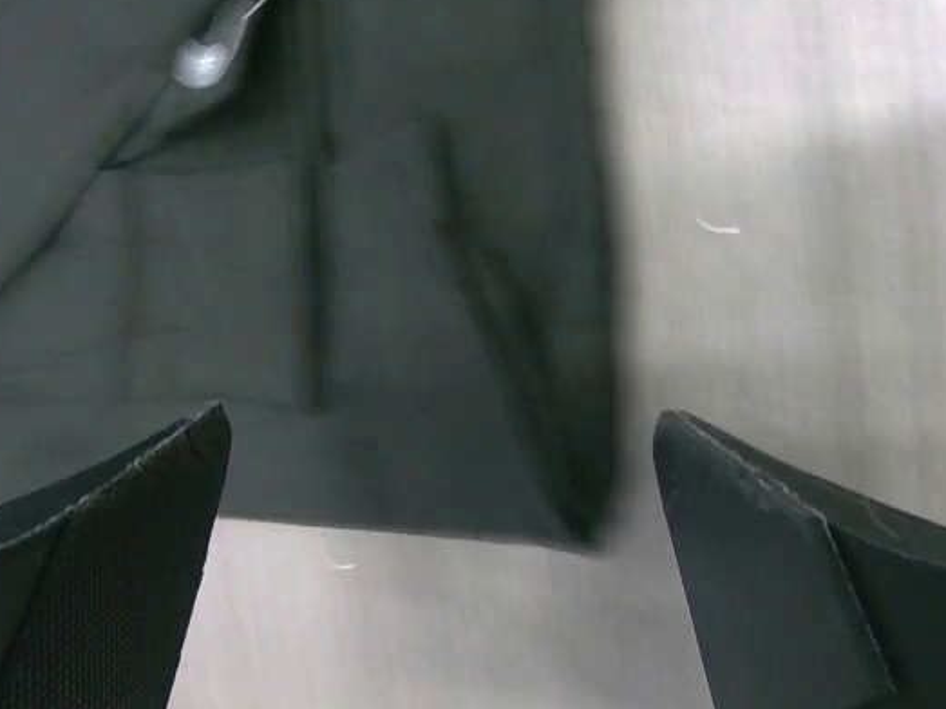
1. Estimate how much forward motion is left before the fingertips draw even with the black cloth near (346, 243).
5.9 cm in the pointing direction.
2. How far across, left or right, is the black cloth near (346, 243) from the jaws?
About 2.8 cm left, I think.
